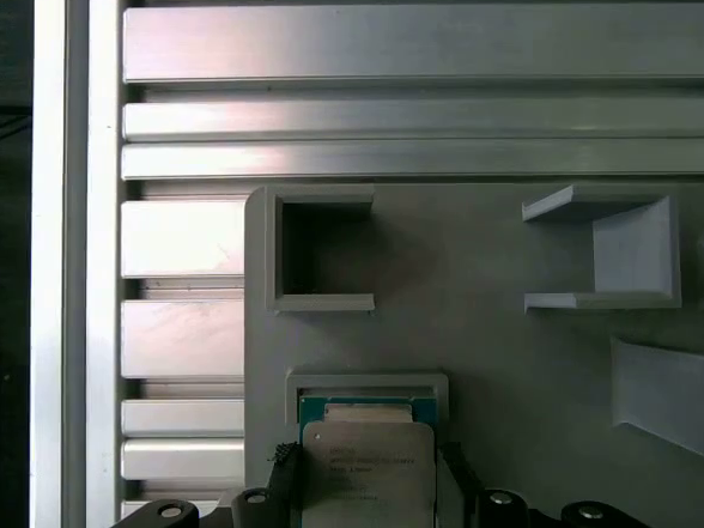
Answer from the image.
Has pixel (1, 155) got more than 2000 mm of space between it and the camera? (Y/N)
N
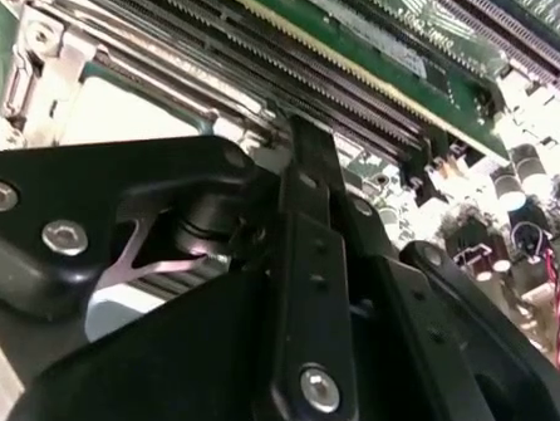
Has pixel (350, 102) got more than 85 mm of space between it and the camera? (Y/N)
Y
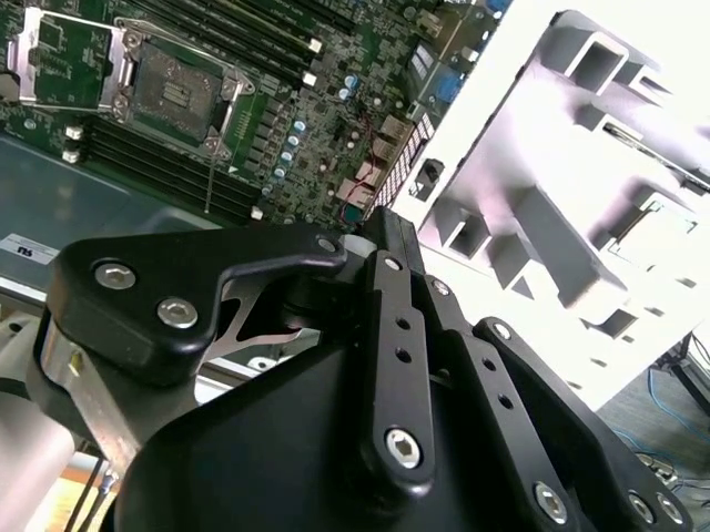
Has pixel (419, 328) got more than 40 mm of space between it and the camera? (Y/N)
Y
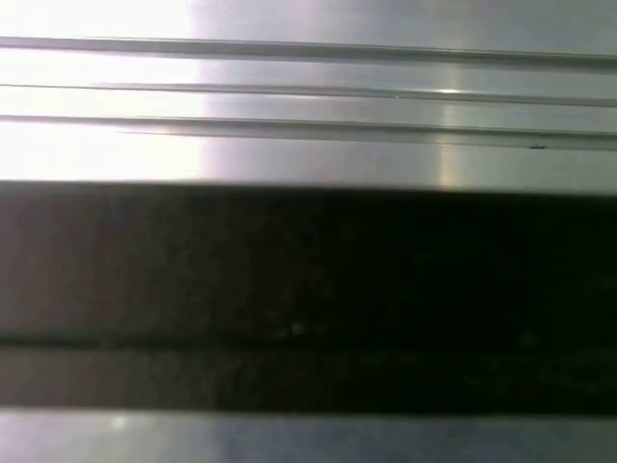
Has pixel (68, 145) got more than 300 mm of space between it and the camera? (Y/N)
N
